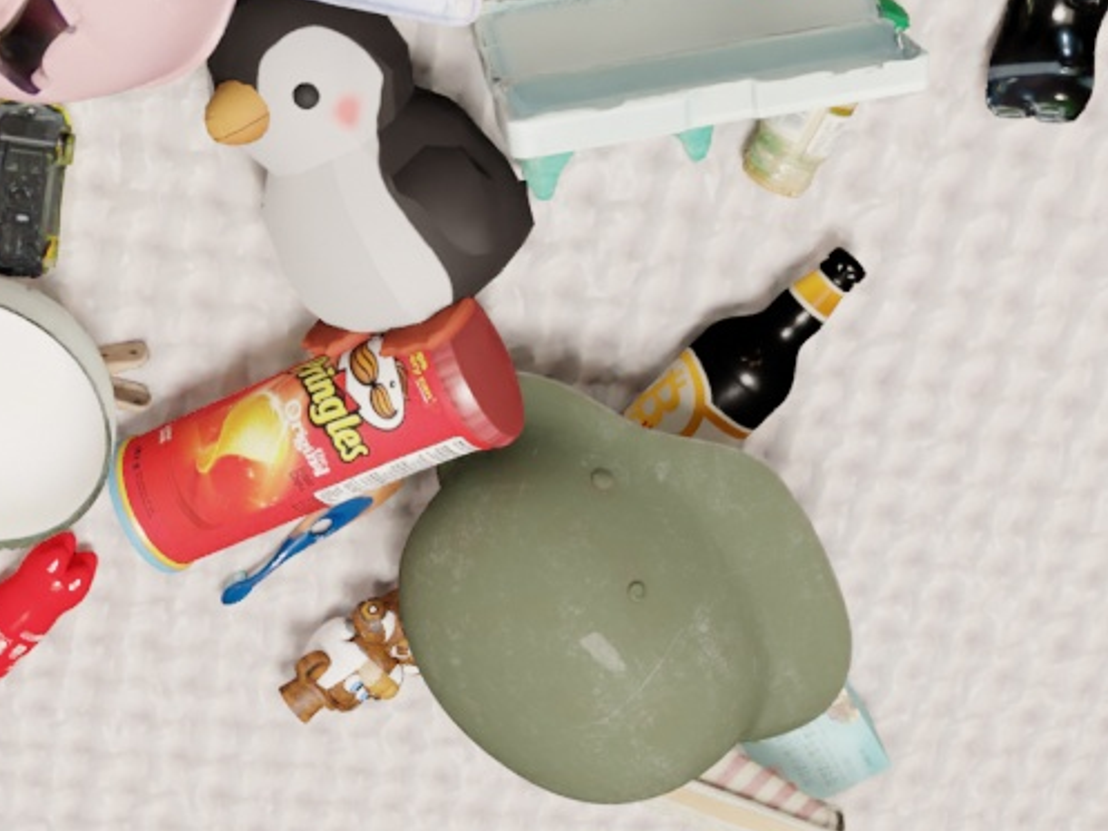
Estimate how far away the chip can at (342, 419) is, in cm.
109.3
